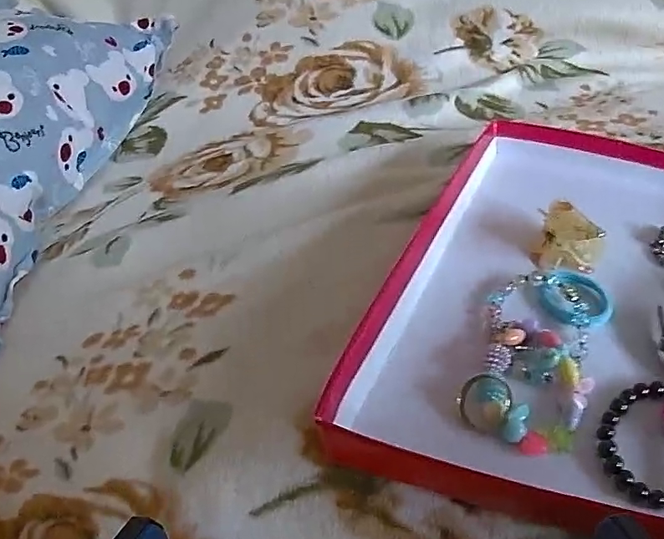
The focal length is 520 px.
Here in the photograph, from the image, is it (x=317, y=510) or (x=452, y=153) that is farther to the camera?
(x=452, y=153)

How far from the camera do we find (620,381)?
0.200 metres

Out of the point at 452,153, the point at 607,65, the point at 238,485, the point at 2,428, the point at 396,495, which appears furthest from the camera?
the point at 607,65

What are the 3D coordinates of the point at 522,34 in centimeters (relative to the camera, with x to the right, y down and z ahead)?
(20.1, -27.4, 50.9)

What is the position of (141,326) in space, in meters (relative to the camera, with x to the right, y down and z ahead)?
(-0.131, 0.035, 0.337)

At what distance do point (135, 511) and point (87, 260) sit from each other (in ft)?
0.919

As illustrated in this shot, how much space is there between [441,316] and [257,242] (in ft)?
0.538

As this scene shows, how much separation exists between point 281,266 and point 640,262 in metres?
0.224

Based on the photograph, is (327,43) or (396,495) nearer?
(396,495)

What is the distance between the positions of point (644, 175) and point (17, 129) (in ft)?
1.814

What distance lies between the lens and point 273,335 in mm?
286

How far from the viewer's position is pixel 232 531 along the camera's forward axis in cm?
19.8

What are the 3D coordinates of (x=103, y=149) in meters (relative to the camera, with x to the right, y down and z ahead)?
(-0.275, -0.155, 0.570)

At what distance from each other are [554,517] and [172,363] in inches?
9.02

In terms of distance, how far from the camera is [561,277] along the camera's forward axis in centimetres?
25.7

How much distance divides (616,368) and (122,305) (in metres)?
0.325

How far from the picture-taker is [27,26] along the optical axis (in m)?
0.492

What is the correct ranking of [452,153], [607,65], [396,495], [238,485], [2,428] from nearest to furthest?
[396,495] → [238,485] → [2,428] → [452,153] → [607,65]

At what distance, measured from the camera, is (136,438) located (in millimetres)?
258

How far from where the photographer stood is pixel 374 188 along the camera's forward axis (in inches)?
15.49

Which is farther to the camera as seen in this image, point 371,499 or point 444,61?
point 444,61

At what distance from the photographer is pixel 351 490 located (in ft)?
0.637

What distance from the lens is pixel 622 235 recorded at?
0.285 m
